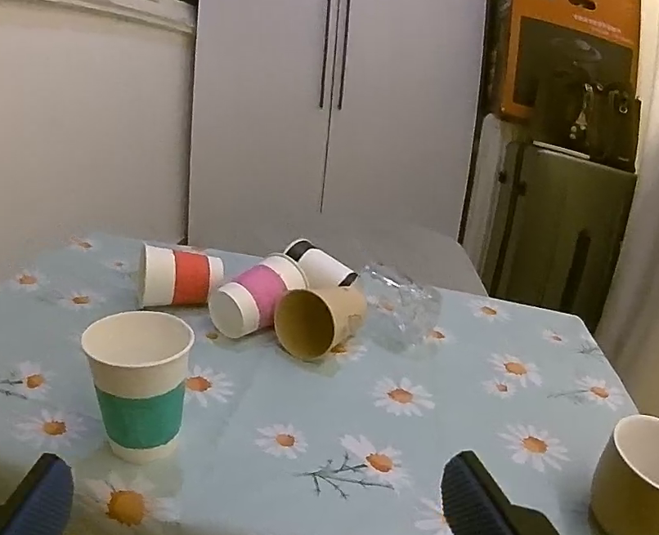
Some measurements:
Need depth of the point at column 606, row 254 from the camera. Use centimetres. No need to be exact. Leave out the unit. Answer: 117
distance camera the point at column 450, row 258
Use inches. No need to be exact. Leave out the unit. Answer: 40
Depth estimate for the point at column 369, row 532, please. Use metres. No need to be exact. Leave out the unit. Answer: 0.29
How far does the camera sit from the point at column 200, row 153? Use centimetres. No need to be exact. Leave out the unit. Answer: 179
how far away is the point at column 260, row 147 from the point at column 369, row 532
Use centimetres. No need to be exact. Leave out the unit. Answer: 161
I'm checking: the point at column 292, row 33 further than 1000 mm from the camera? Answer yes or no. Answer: yes
